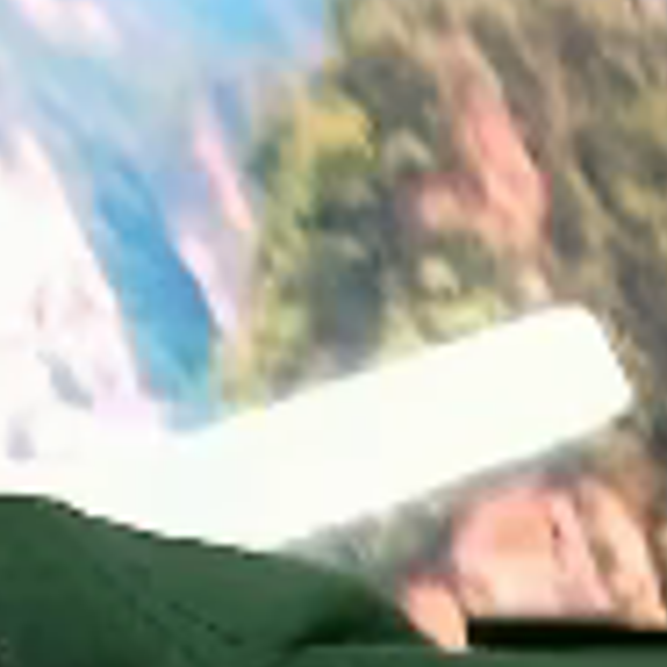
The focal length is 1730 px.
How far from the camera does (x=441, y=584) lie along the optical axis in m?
0.581

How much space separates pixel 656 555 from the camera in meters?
0.606

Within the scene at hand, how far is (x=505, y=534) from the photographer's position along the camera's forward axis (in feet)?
1.949

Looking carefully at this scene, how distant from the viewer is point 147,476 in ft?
1.861

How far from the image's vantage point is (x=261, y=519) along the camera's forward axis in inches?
22.54
